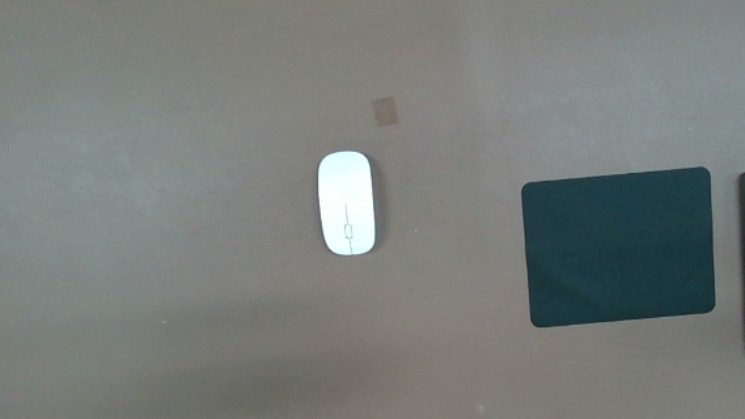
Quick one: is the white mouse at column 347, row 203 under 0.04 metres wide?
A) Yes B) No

B

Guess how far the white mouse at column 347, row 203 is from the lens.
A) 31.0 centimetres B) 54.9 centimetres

B

